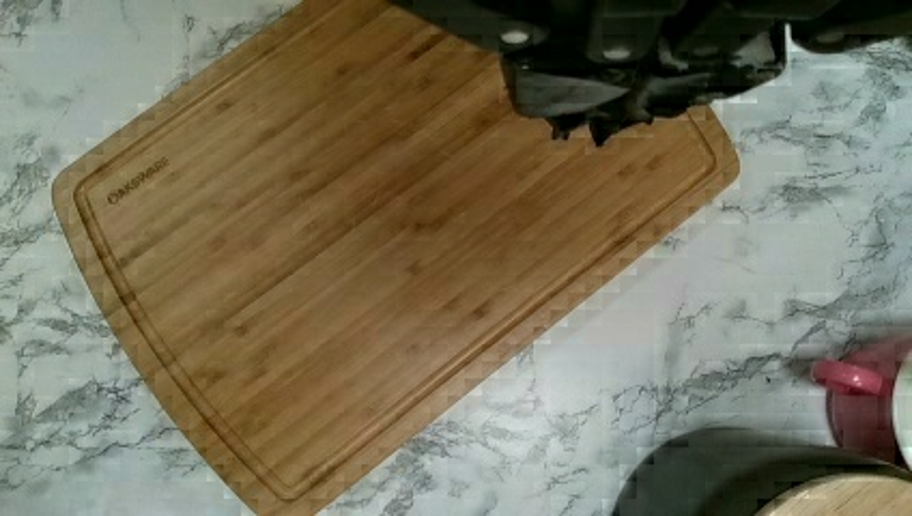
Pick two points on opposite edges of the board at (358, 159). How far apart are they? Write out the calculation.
Actual size ≈ 29.0 cm
Edge pixels: (260, 34), (511, 354)
Apparent size = √((511 - 260)² + (354 - 34)²) = 407 px
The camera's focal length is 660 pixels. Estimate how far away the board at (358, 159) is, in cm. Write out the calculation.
Depth = focal length × actual size / apparent size = 660 × 29.0 / 407 = 47.0 cm
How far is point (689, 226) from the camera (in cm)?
47.0
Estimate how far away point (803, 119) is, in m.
0.48
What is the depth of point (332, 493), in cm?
43.1
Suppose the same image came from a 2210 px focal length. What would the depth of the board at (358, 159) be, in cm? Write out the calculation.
Depth = focal length × actual size / apparent size = 2210 × 29.0 / 407 = 157.5 cm
